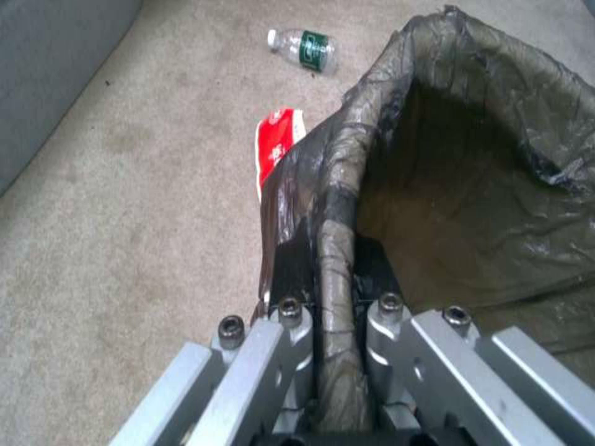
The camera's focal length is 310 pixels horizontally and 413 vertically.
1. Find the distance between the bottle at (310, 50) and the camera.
~0.721 m.
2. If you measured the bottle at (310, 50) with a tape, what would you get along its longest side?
~0.179 m.
